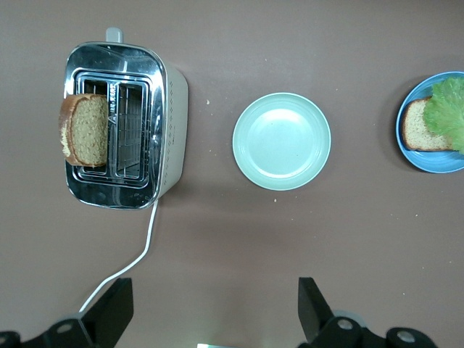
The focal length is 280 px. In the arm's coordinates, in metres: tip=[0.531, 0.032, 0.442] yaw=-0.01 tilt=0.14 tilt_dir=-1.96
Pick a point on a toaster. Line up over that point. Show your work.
Toaster: at (170, 123)
Where the gripper would land: (240, 162)
Gap right in the picture ≈ -0.106 m
Gap up in the picture ≈ 0.085 m
Picture right, in the arm's axes = (cos(yaw), sin(yaw)) = (cos(-0.01), sin(-0.01)) = (1.000, -0.010)
Picture up, in the arm's axes = (-sin(yaw), cos(yaw)) = (0.010, 1.000)
Move = gap right × picture right + gap up × picture up = -0.106 × (1.000, -0.010) + 0.085 × (0.010, 1.000) = (-0.105, 0.086) m
Goal = tip + move = (0.531, 0.032) + (-0.105, 0.086) = (0.426, 0.118) m
Length of the move = √((-0.105)² + 0.086²) = 0.136 m
Lined up before the move (within 0.02 m)? 0.136 ≥ 0.02, so no
